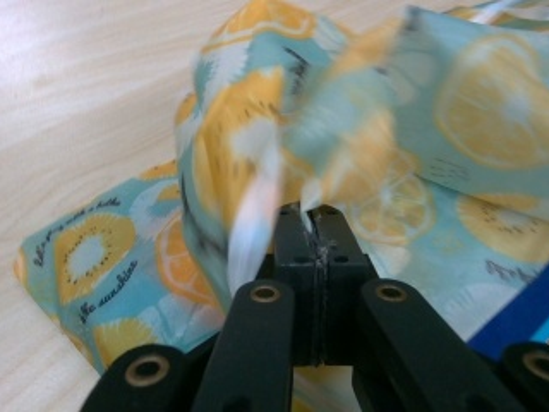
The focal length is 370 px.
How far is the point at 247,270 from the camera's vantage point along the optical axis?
0.316 ft

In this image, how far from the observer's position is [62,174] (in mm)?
205

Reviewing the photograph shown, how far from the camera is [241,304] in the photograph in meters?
0.07

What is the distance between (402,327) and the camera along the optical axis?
6.2 cm

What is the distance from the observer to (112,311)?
0.486ft

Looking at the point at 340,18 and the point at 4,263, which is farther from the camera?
the point at 340,18

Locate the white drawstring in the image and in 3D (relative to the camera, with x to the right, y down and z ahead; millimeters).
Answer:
(254, 224), at (-5, 5, 101)

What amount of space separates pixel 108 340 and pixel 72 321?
1.25 inches

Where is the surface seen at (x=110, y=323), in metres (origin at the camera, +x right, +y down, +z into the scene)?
(-0.063, 0.045, 0.142)

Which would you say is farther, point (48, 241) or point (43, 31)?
point (43, 31)

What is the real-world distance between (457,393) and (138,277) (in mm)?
133

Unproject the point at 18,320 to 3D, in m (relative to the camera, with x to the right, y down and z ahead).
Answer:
(-0.121, 0.054, 0.174)

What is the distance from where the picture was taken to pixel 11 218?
0.630ft

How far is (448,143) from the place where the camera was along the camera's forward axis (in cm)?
16.4

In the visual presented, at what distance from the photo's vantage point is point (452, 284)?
0.480 feet

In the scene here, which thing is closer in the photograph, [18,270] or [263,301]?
[263,301]

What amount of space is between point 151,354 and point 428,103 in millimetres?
148

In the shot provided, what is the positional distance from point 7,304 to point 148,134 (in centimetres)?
11.3
